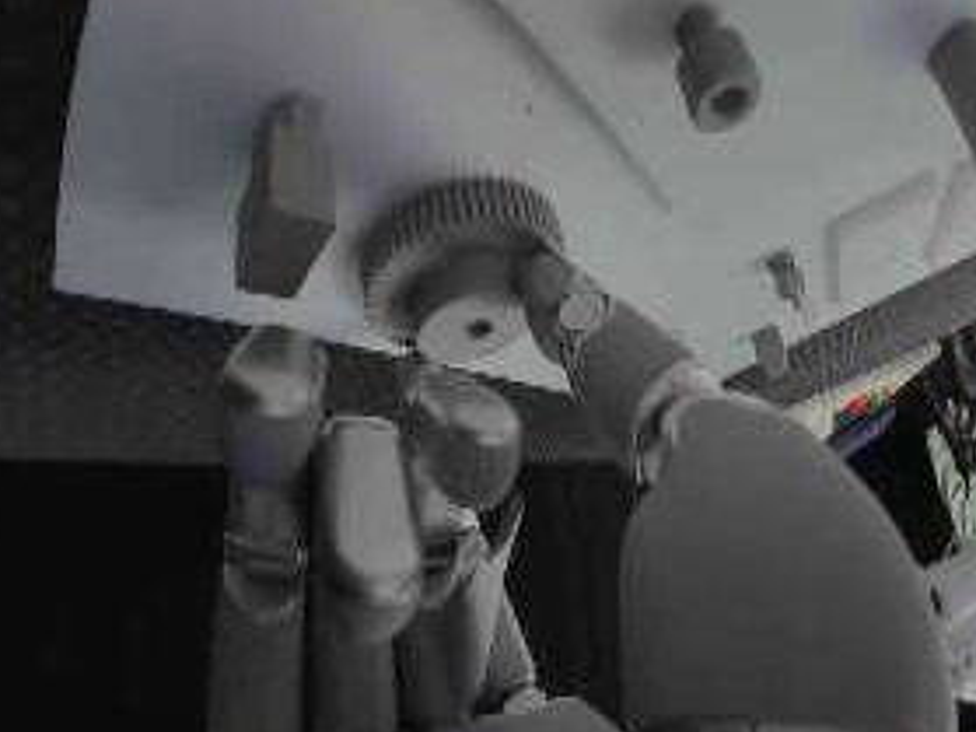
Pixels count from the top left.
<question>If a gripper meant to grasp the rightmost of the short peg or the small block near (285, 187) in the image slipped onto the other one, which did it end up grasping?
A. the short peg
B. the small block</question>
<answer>B.</answer>
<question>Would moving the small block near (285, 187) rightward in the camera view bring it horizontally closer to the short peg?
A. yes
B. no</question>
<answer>A.</answer>
